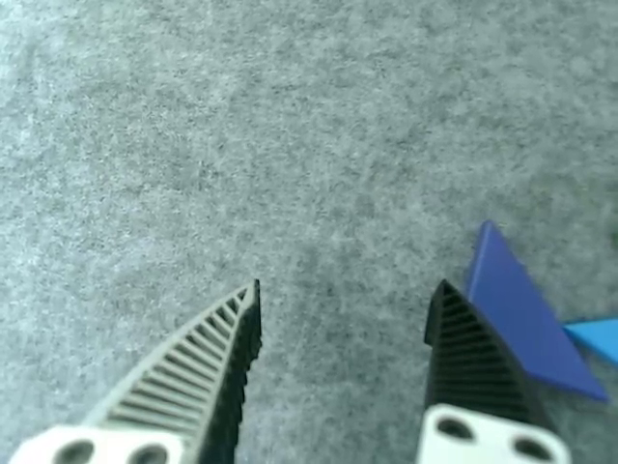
the point at (x=59, y=42) camera distance ... 191 mm.
camera depth of the point at (x=547, y=64) ... 162 mm.
the point at (x=495, y=430) depth ... 76 mm.
the point at (x=553, y=172) depth estimate ... 153 mm.
the point at (x=309, y=226) distance from the point at (x=495, y=430) ... 92 mm.
the point at (x=548, y=163) depth value ... 154 mm.
the point at (x=309, y=226) depth value ... 155 mm.
